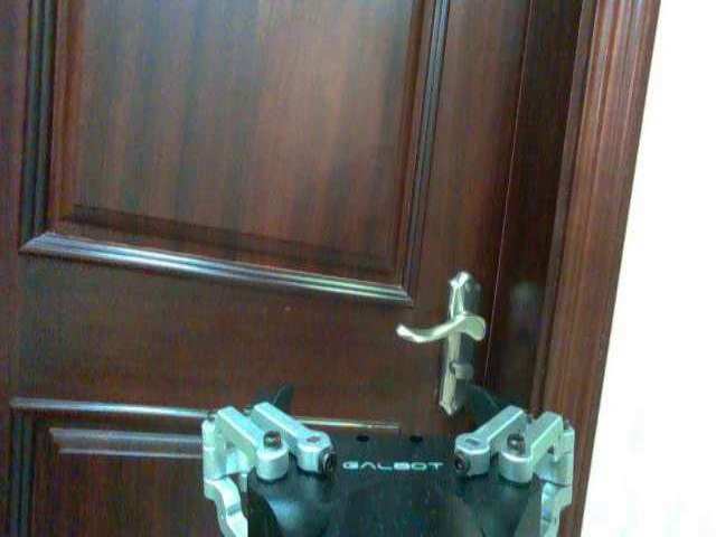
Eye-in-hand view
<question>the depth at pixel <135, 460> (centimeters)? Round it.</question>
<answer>~46 centimeters.</answer>
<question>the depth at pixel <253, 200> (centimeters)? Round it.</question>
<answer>~46 centimeters.</answer>
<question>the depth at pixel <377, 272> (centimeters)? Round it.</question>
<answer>~51 centimeters.</answer>
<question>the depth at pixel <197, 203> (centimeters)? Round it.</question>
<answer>~45 centimeters.</answer>
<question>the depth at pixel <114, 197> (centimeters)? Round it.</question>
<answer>~43 centimeters.</answer>
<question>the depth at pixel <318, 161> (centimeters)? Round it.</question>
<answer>~48 centimeters.</answer>
